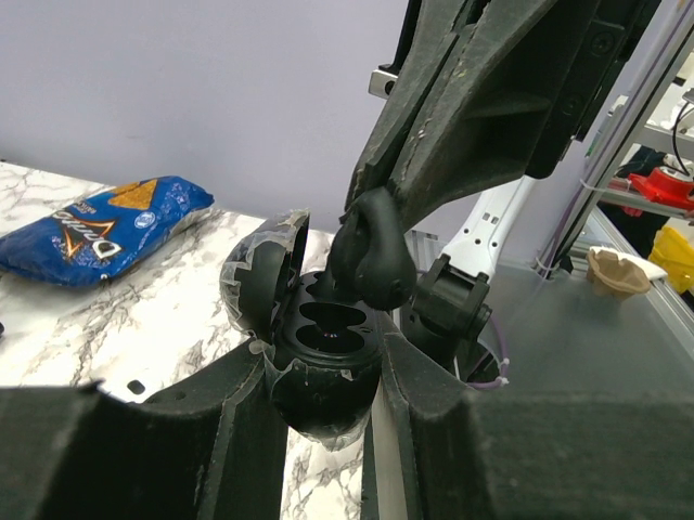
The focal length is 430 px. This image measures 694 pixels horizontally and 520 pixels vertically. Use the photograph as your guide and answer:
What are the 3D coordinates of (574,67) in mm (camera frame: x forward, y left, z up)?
(130, -69, 61)

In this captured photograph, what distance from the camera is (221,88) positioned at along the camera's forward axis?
0.674 metres

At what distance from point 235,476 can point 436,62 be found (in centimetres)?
9.4

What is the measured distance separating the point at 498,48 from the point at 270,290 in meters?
0.076

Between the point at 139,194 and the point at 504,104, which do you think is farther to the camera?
the point at 139,194

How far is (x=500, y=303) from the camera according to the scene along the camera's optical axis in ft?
2.298

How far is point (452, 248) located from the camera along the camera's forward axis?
1.574ft

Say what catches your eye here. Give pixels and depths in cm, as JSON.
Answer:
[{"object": "charging case", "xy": [321, 385], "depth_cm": 8.1}]

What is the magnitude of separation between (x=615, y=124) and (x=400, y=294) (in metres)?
0.723

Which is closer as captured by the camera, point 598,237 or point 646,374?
point 646,374

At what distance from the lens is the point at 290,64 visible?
2.121ft

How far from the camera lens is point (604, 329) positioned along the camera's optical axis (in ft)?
2.309

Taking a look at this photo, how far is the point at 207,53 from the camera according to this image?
64.5cm

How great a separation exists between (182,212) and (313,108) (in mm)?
264

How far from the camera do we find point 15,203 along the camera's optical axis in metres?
0.645

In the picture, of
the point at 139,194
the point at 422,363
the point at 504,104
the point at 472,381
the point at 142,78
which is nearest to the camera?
the point at 422,363

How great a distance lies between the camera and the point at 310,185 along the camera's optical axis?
0.764 metres

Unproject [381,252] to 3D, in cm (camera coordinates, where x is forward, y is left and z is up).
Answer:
(8.3, -0.6, 0.2)
